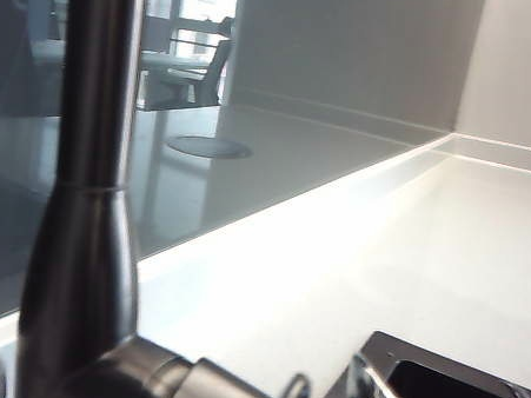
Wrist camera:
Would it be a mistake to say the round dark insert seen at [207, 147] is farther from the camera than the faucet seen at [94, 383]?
No.
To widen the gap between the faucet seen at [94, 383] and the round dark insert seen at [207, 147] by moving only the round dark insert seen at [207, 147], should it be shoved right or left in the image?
Right.
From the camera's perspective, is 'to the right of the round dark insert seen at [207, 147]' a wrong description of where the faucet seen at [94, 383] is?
Yes.
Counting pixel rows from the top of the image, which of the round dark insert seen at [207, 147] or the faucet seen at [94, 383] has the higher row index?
The faucet.
